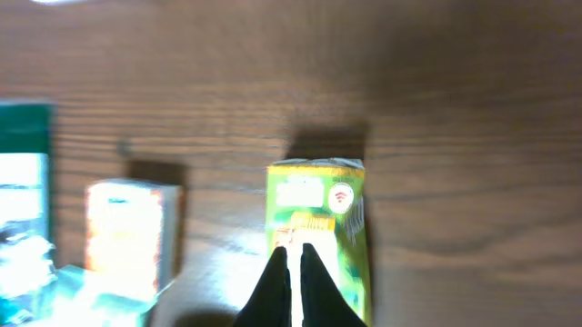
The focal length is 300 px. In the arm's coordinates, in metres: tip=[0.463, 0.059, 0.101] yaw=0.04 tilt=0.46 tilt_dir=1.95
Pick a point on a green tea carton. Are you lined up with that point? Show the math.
Green tea carton: pixel (314, 186)
Going straight down, the gripper lands at: (307, 229)
Offset right in the picture: about 0.003 m
Offset up in the picture: about 0.022 m
Picture right, in the arm's axes = (cos(yaw), sin(yaw)) = (cos(0.04), sin(0.04)) = (0.999, 0.040)
Picture up, in the arm's axes = (-sin(yaw), cos(yaw)) = (-0.040, 0.999)
Move = offset right * picture right + offset up * picture up = 0.003 * (0.999, 0.040) + 0.022 * (-0.040, 0.999) = (0.002, 0.022) m
New position = tip + move = (0.463, 0.059) + (0.002, 0.022) = (0.465, 0.081) m
Length of the move = sqrt(0.002^2 + 0.022^2) = 0.022 m
Lined up (within 0.02 m)? 0.022 >= 0.02, so no
